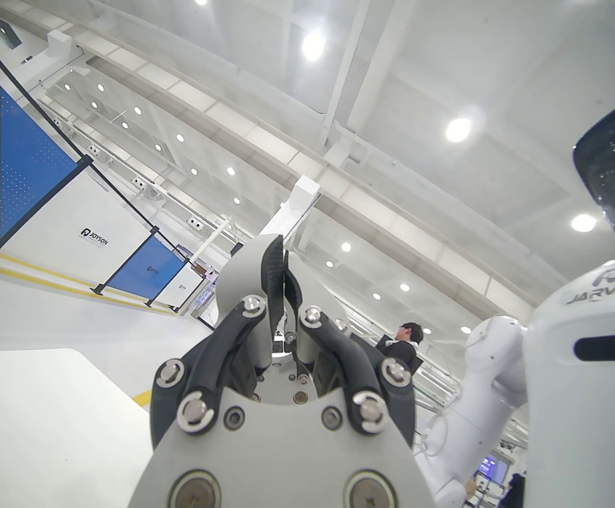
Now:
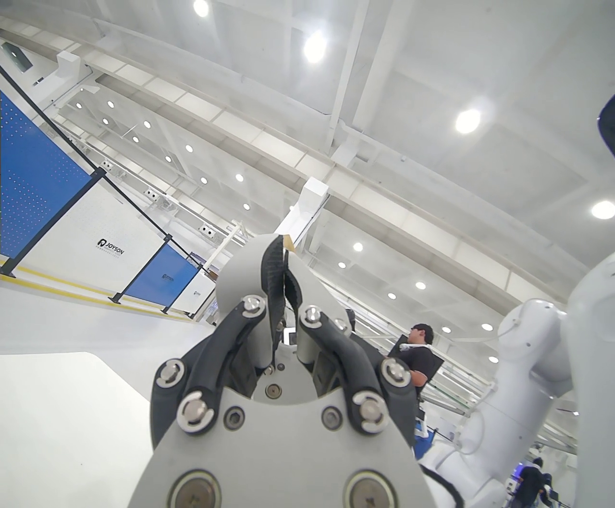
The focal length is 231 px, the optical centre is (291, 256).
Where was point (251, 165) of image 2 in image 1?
[243, 159]
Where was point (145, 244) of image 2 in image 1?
[130, 235]
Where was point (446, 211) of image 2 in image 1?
[432, 216]
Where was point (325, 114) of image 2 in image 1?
[320, 113]
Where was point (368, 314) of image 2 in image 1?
[353, 313]
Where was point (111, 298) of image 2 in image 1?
[93, 289]
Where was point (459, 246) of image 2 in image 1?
[443, 250]
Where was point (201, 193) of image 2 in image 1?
[190, 184]
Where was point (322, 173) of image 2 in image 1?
[314, 172]
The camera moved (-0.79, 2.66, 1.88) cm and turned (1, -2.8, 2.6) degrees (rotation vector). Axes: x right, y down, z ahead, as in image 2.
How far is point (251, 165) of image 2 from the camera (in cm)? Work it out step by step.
Match in image 1: (243, 159)
Lens distortion: small
Without the rotation = (243, 159) rotated by (-1, 2.8, -2.6) degrees = (251, 167)
Parallax in y = 167 - 165 = 2 px, too small to triangulate
Depth by eye ~ 541.9 cm
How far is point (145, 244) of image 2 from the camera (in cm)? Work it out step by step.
Match in image 1: (130, 235)
Lens distortion: small
Without the rotation = (130, 235) rotated by (-1, 2.8, -2.6) degrees = (146, 246)
Parallax in y = 246 - 244 = 2 px, too small to triangulate
Depth by eye ~ 290.0 cm
